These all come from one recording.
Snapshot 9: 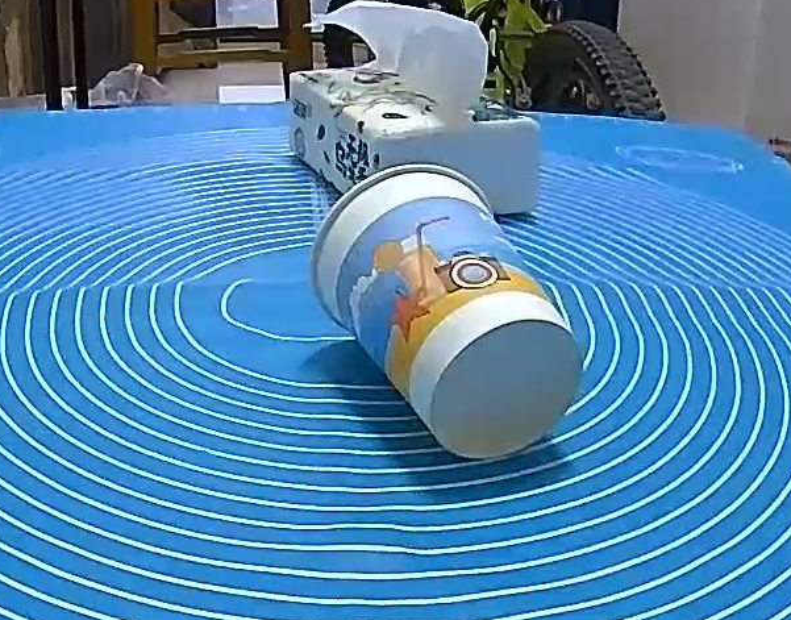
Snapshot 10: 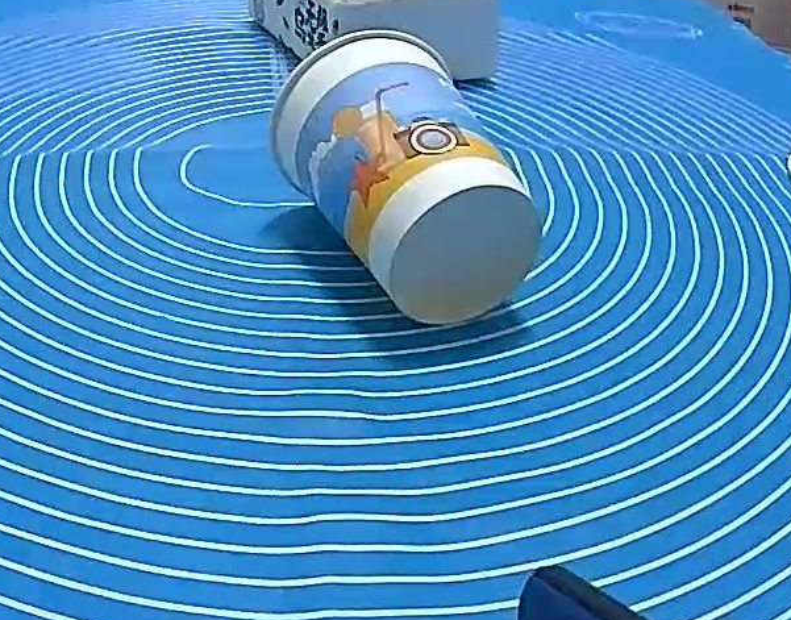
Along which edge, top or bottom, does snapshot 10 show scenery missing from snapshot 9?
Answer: bottom
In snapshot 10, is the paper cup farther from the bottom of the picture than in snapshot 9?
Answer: yes
